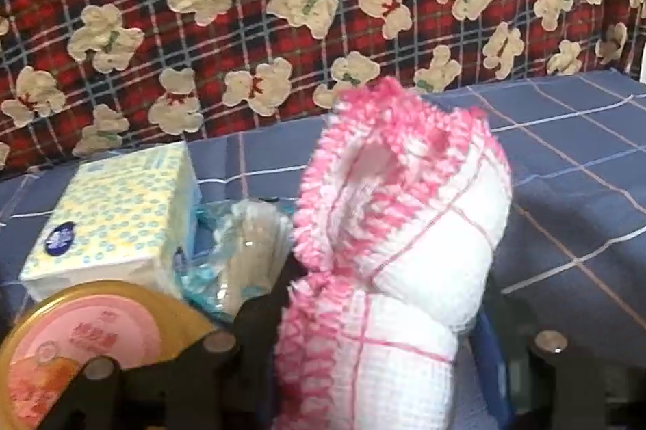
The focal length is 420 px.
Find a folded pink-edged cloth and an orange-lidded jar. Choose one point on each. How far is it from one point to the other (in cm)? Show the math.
Folded pink-edged cloth: pixel (390, 291), depth ≈ 8.6 cm
Orange-lidded jar: pixel (82, 349), depth ≈ 11.9 cm
Difference in the image plane ≈ 12.8 cm
Depth difference = 11.9 - 8.6 = 3.3 cm
Total distance = √(difference in the image plane² + depth difference²) = √(12.8² + 3.3²) = 13.2 cm
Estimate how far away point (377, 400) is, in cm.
7.3
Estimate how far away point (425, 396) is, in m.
0.075
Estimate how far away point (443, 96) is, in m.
0.480
